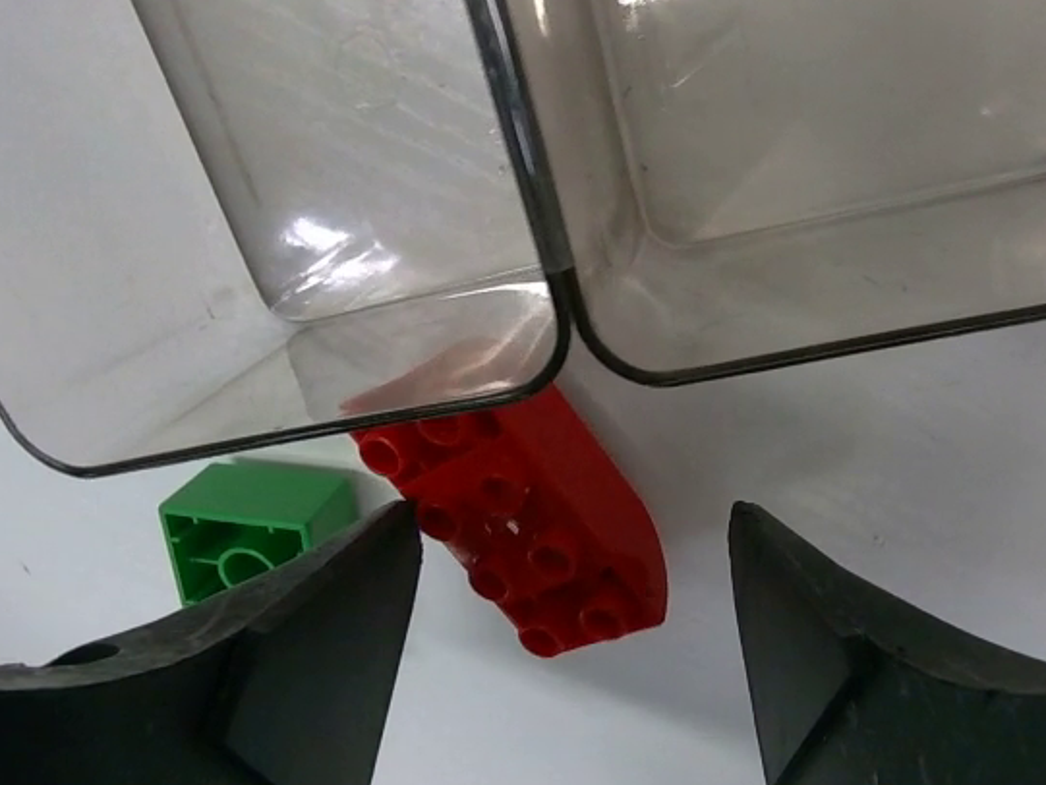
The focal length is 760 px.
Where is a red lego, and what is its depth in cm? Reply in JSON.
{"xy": [517, 486], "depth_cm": 13.1}
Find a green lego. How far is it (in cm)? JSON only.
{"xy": [246, 515], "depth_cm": 14.8}
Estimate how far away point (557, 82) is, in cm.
12.4
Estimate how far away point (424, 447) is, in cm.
13.3
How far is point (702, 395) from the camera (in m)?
0.147
